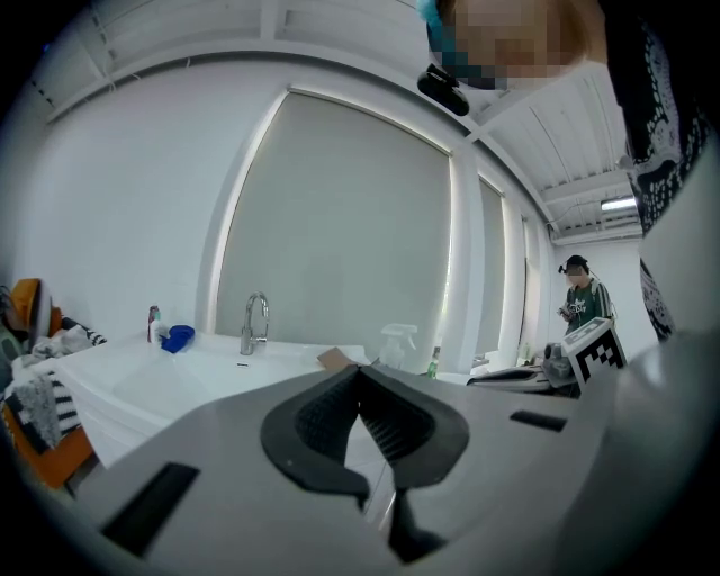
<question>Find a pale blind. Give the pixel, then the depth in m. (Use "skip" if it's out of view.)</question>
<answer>(338, 225), 0.976 metres</answer>
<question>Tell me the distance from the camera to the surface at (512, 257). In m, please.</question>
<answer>1.632 metres</answer>
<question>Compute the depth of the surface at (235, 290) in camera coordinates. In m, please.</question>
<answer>0.773 metres</answer>
